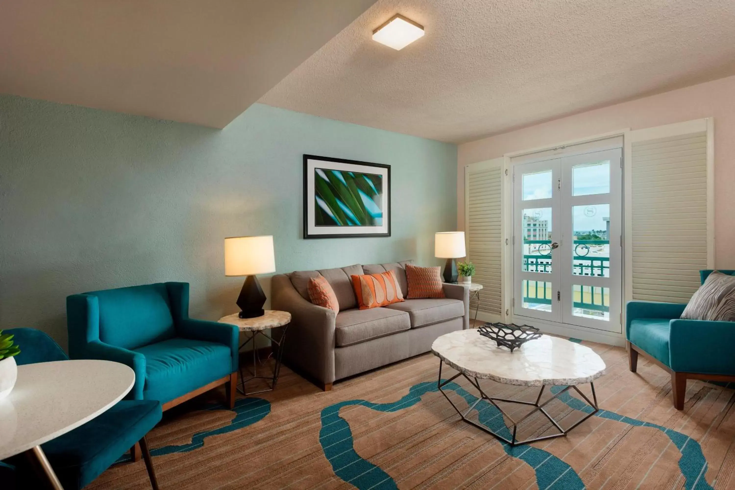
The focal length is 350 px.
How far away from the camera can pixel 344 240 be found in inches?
155

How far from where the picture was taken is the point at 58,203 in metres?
2.46

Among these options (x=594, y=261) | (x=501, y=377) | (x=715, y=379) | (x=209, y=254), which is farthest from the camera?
(x=594, y=261)

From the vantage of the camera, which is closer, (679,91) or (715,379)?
(715,379)

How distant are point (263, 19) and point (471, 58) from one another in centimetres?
162

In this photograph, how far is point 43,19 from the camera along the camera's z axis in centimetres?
144

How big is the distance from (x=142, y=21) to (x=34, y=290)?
2.06m

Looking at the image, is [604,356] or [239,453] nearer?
[239,453]

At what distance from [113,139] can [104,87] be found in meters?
0.58

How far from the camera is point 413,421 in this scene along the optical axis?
7.20 feet

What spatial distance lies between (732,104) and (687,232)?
1.10 metres

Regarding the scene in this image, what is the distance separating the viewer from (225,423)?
221 cm

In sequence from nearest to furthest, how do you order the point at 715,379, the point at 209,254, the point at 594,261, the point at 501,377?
the point at 501,377 → the point at 715,379 → the point at 209,254 → the point at 594,261

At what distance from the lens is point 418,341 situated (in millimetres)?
3303

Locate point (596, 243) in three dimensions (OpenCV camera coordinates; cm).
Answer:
(247, -1, 373)

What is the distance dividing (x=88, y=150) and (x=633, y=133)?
477 centimetres

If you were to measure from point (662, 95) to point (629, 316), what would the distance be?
2.11 meters

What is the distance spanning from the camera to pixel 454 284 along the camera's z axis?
410 cm

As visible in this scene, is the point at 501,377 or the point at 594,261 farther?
the point at 594,261

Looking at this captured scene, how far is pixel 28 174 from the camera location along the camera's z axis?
2.35 metres

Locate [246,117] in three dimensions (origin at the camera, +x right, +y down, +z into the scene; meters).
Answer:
(-1.15, -1.21, 3.27)

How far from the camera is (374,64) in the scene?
259 centimetres

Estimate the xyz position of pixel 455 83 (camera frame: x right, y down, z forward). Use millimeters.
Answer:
(745, -1370, 2939)
